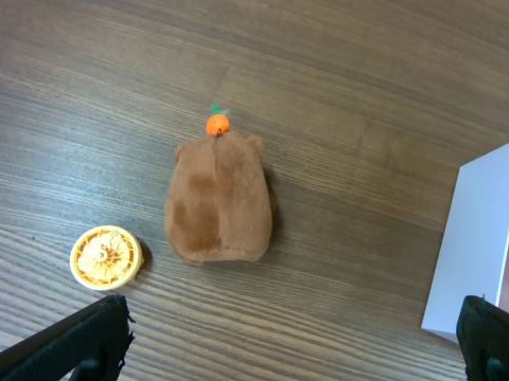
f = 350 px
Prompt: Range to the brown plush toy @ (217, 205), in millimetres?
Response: Close to 249 millimetres.

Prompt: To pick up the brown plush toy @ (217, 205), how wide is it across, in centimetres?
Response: 7.2 centimetres wide.

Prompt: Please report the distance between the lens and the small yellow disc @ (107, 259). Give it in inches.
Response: It's 10.7 inches away.

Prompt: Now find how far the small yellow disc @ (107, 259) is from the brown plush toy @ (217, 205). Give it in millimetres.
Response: Just about 105 millimetres.

